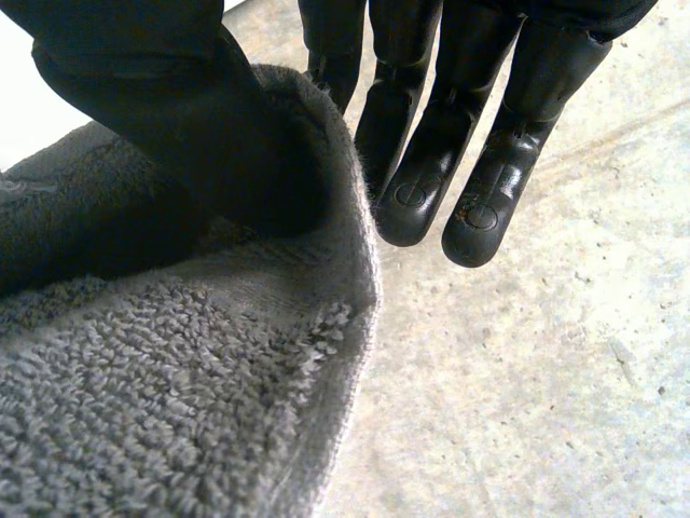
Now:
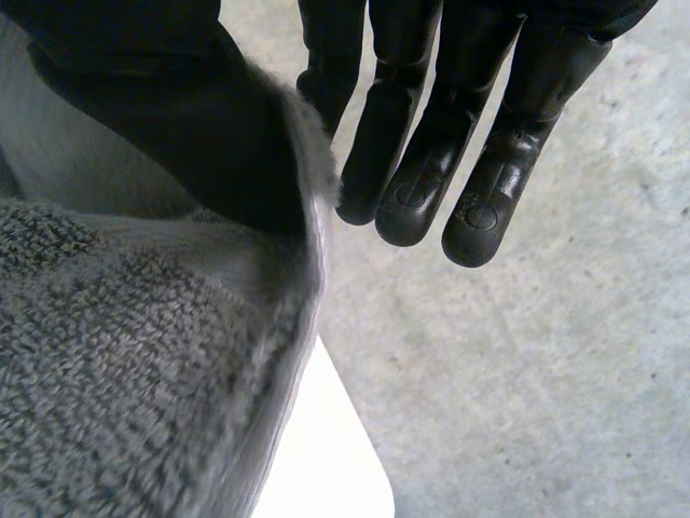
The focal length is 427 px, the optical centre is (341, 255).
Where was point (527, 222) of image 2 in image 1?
[508, 386]
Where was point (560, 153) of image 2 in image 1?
[539, 321]
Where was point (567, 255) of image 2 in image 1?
[548, 423]
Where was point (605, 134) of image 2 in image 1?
[581, 307]
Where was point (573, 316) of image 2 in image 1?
[556, 490]
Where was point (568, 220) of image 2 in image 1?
[548, 388]
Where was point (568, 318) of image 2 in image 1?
[551, 492]
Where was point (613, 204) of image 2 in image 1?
[592, 376]
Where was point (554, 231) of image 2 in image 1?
[535, 397]
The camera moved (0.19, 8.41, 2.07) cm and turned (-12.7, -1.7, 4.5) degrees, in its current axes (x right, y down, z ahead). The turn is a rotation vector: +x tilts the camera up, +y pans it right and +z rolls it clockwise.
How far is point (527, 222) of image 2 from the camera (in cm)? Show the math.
Match in image 1: (508, 386)
Lens distortion: small
Corrected for the turn = (508, 386) rotated by (12.7, 1.7, -4.5) degrees = (522, 275)
Shift in y = 275 − 222 = 53 px
Pixels from centre = 275 − 255 = 20 px
Depth = (focal length × move down − pixels from centre × move ahead) ÷ shift = (427 × 8.41 − 20 × 2.07) ÷ 53 = (3591.07 − 41.4) ÷ 53 = 3549.67 ÷ 53 = 67.0 cm
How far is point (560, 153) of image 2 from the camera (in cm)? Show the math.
Match in image 1: (539, 321)
Lens distortion: small
Corrected for the turn = (539, 321) rotated by (12.7, 1.7, -4.5) degrees = (554, 210)
Shift in y = 210 − 153 = 57 px
Pixels from centre = 210 − 255 = -45 px
Depth = (focal length × move down − pixels from centre × move ahead) ÷ shift = (427 × 8.41 − (-45) × 2.07) ÷ 57 = (3591.07 − (-93.15)) ÷ 57 = 3684.22 ÷ 57 = 64.6 cm
